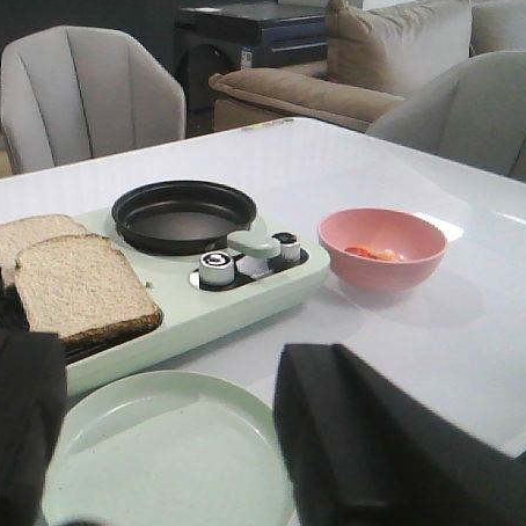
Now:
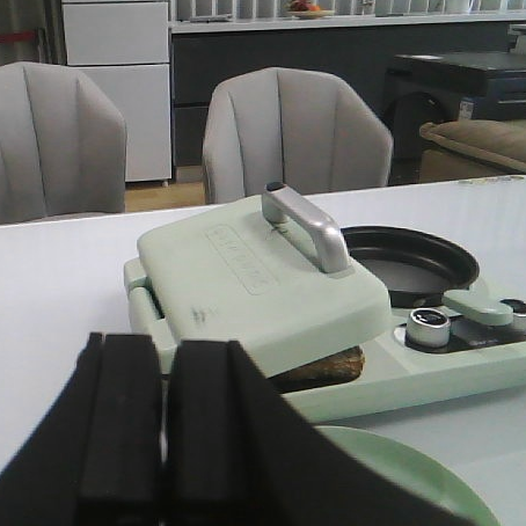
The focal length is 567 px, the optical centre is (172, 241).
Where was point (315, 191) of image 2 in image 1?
[120, 150]
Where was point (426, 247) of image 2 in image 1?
[214, 195]
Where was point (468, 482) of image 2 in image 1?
[261, 395]
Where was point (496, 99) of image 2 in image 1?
[270, 47]
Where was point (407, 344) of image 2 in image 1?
[200, 287]
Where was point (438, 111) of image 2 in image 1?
[223, 62]
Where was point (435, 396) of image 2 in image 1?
[229, 328]
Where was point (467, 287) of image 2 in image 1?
[248, 227]
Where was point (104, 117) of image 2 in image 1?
out of view
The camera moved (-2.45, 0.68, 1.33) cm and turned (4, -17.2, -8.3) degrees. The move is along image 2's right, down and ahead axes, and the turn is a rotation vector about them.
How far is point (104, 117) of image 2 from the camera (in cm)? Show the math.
Match in image 1: out of view, so can't triangulate
Depth by eye ≈ 169.8 cm
